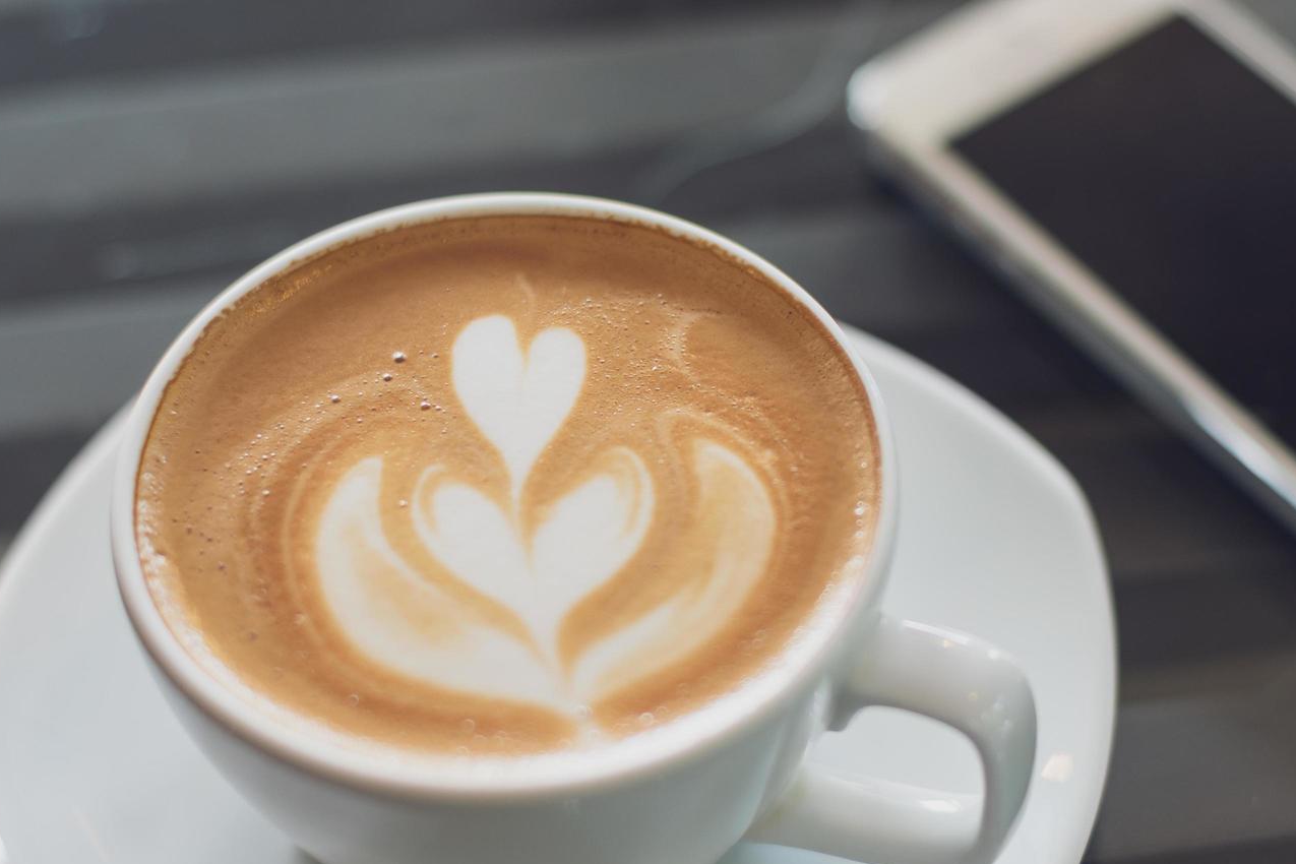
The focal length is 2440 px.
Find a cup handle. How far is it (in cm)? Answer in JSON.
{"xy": [918, 810], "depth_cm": 32.9}
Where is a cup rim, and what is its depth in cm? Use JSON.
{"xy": [480, 766], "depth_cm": 30.0}
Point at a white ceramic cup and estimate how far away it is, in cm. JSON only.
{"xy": [635, 785], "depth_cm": 29.7}
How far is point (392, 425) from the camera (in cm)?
33.4
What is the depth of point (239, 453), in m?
0.331
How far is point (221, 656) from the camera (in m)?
0.309
